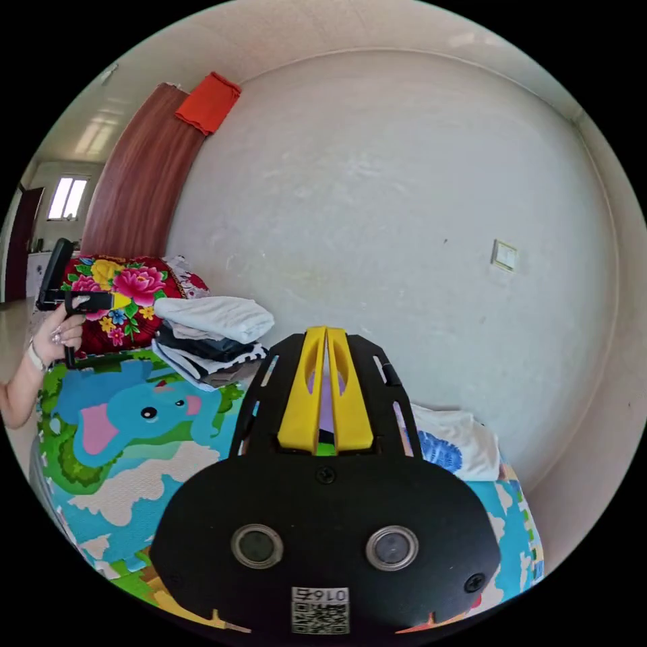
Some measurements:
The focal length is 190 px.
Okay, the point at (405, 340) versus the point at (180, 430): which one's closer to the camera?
point at (180, 430)
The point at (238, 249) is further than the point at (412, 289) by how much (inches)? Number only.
11.2
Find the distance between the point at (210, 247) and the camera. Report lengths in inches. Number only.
46.1
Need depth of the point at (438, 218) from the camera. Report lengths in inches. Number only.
27.7
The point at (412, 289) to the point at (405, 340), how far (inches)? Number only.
9.3
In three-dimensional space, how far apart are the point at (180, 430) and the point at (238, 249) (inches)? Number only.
41.8
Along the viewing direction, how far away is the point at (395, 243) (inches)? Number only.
31.4
